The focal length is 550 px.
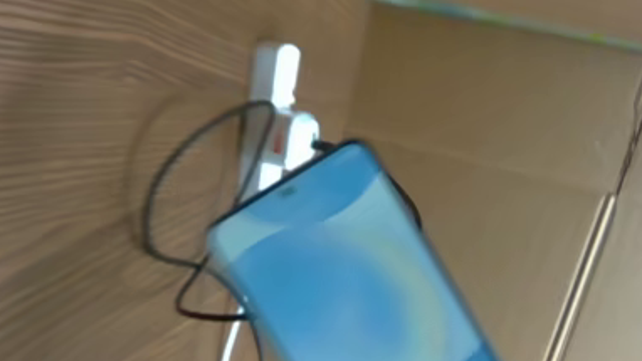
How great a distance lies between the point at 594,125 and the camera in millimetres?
860

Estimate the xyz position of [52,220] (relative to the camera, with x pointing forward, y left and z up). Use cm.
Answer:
(27.9, 13.9, -2.1)

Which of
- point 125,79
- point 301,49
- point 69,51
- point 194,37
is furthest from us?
point 301,49

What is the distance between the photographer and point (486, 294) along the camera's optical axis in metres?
0.92

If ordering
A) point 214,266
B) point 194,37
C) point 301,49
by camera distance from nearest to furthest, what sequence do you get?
point 194,37, point 214,266, point 301,49

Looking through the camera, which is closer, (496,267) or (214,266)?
(214,266)

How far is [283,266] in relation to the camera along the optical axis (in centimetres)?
20.3

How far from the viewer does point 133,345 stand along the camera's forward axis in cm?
39.3

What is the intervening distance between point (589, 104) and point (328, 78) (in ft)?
1.37

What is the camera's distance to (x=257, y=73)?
493mm

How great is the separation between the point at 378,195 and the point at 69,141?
0.17 metres

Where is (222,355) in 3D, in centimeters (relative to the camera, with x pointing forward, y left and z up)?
(59.3, 11.0, -19.5)

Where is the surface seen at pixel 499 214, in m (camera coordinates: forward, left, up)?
(0.904, -0.295, -0.057)

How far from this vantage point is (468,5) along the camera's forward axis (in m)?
0.83

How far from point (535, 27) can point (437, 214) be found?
326 millimetres

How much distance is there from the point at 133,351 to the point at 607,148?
0.77 metres

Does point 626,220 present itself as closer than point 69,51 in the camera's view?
No

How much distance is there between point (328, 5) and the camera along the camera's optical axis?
674 millimetres

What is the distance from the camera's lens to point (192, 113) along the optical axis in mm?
402

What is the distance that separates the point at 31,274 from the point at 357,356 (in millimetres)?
175

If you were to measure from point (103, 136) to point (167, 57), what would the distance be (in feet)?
0.24

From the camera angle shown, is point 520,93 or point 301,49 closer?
point 301,49

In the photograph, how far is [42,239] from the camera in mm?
275
